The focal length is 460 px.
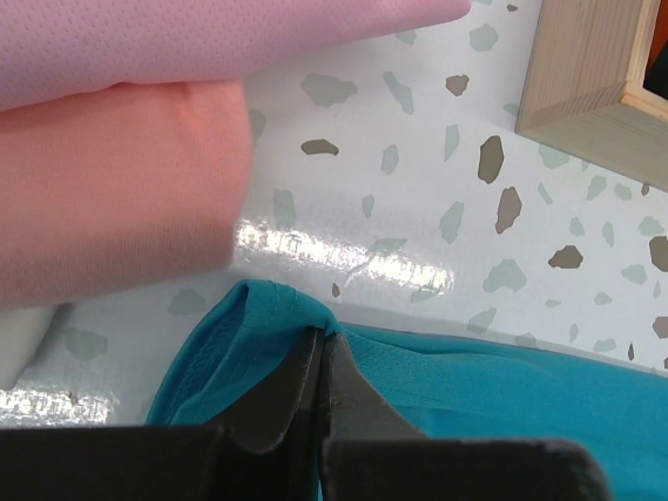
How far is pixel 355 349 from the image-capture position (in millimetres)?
165

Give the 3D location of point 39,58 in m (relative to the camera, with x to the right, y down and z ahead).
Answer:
(-0.054, -0.035, 0.086)

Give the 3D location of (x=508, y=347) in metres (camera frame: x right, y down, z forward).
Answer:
(0.075, 0.042, 0.192)

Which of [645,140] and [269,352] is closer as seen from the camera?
[269,352]

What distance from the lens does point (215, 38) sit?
0.316ft

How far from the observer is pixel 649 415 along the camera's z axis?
0.209m

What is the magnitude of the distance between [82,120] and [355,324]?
11.4 centimetres

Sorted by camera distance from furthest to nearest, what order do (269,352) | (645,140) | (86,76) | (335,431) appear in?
(645,140) > (269,352) > (86,76) > (335,431)

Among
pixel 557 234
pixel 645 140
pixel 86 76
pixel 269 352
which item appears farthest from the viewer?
pixel 557 234

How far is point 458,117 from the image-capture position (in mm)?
187

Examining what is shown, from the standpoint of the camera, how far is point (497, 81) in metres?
0.192

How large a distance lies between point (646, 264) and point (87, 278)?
242 millimetres

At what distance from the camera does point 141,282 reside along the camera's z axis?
0.386 ft

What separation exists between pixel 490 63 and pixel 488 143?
3.3 centimetres

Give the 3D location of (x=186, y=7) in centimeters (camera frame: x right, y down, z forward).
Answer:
(-2.9, -4.8, 9.1)

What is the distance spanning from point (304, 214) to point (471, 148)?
76mm

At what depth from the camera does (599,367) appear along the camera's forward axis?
0.204 metres

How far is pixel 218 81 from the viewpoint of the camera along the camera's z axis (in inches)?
4.28

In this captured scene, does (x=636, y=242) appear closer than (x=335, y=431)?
No

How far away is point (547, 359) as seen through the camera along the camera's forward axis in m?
0.195

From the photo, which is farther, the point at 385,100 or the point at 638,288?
the point at 638,288

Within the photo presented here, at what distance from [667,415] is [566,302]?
0.258 ft
